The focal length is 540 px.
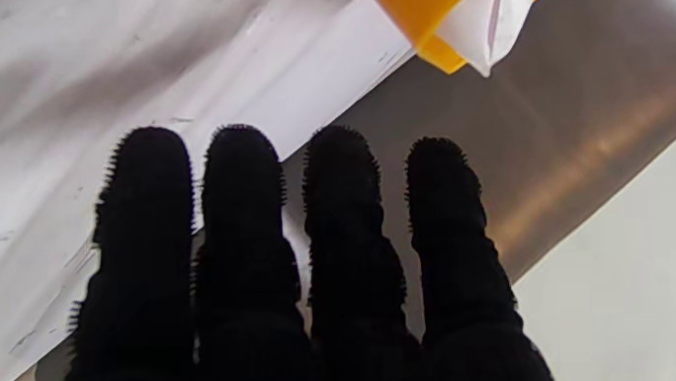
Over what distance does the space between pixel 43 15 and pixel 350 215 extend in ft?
0.282

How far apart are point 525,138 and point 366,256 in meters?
0.330

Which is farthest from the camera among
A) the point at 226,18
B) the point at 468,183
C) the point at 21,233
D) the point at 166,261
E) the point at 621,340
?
the point at 621,340

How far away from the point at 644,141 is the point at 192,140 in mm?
342

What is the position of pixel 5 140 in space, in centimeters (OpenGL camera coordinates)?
(-9.5, 1.5, -15.9)

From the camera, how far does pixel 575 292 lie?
1.280 feet

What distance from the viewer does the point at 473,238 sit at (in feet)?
0.415

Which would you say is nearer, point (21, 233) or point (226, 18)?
point (226, 18)

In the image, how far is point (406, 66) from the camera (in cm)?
42.6

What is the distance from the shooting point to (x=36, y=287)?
27.9cm

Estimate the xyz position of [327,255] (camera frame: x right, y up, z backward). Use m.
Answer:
(-0.002, -0.013, -0.114)

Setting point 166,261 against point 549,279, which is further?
point 549,279

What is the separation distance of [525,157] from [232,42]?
27.6 cm

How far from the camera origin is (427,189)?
0.134 metres

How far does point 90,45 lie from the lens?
0.482 ft

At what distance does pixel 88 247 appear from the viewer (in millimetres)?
279

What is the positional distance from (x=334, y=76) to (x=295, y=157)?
10.7cm

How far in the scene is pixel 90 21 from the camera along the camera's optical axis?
0.456 ft

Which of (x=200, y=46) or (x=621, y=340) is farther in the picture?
(x=621, y=340)

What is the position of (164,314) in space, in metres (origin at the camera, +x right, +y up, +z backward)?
(-0.029, -0.021, -0.097)

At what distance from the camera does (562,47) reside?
0.419 metres

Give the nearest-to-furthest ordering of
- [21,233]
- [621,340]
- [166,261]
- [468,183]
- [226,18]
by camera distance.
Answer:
[166,261] → [468,183] → [226,18] → [21,233] → [621,340]
